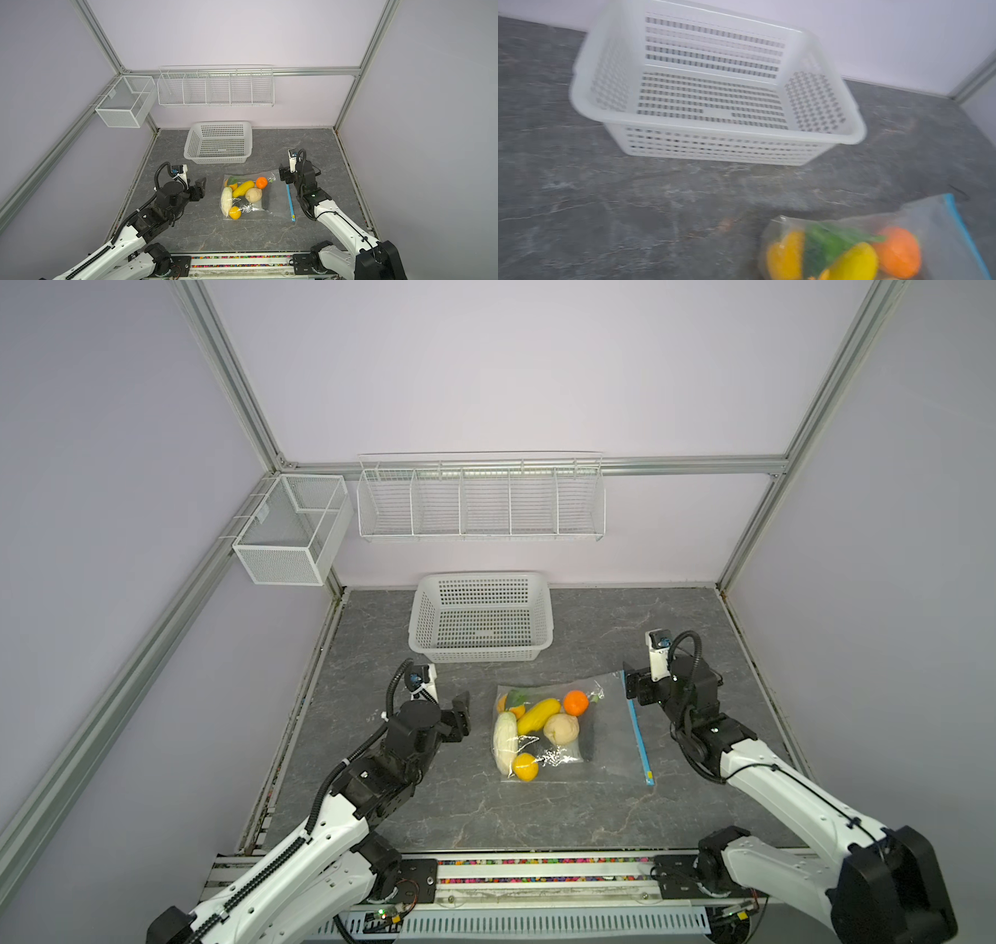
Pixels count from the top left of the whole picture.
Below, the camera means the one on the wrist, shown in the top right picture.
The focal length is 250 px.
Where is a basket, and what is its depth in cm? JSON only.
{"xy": [719, 147], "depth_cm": 31.9}
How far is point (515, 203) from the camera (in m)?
0.275
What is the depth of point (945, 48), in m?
0.621
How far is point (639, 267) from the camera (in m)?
0.269
